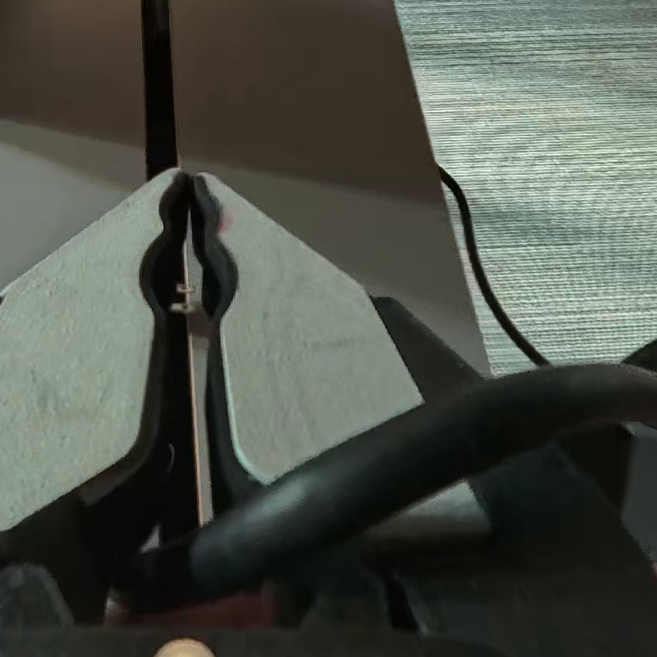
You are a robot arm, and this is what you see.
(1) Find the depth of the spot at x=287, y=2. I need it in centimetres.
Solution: Looks like 42.1 cm.
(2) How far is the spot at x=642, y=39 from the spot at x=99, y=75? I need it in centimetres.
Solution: I get 144.7 cm.
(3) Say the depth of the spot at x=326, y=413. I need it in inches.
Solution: It's about 3.2 in away.
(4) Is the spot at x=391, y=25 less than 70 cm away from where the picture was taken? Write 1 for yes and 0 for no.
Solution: 1
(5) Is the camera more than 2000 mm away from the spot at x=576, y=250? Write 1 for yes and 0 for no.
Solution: 0
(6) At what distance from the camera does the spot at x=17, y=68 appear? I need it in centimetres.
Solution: Approximately 36.0 cm.
